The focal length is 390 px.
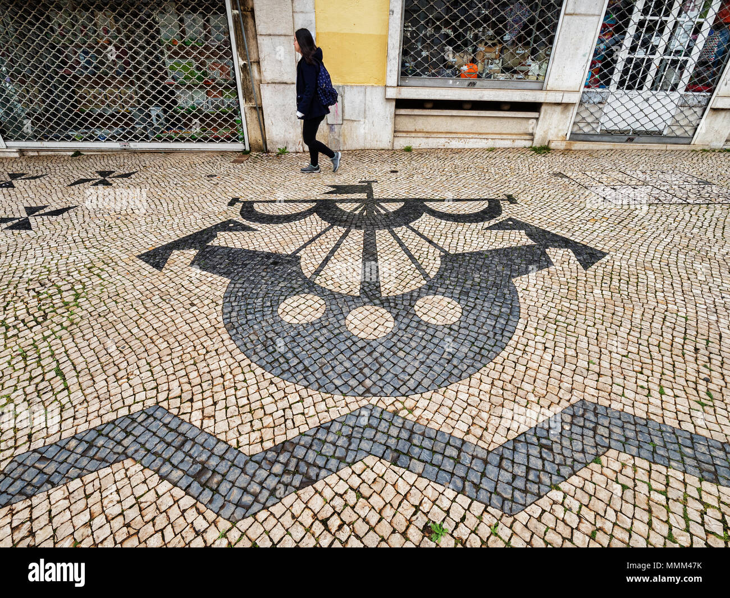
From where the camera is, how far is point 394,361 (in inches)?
108

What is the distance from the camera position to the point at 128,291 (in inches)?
138

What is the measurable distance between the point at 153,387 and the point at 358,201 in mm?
3618

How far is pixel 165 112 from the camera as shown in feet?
23.7

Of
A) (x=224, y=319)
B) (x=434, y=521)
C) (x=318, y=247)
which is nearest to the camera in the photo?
(x=434, y=521)

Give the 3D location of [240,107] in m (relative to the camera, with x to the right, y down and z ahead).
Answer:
(-2.30, -3.52, 7.10)

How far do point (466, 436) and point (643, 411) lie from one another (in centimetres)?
115

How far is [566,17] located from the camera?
21.7ft

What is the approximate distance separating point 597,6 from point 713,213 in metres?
4.23

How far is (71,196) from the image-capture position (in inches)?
214

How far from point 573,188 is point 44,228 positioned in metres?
7.04

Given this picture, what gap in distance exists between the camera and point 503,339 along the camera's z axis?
2.95m

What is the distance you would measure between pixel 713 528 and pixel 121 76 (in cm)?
949

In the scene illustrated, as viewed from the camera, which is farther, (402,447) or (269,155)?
(269,155)

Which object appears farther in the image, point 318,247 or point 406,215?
point 406,215

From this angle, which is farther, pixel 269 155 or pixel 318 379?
pixel 269 155

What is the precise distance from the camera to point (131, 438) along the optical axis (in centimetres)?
227

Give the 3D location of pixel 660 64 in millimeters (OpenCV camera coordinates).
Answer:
(5559, -4414, 7254)

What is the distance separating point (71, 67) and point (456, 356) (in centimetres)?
858

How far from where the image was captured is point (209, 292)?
138 inches

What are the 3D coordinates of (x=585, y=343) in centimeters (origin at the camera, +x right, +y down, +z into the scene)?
(167, 34, 291)

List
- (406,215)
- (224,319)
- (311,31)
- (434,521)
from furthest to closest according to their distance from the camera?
(311,31)
(406,215)
(224,319)
(434,521)

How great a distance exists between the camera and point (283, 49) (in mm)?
6449
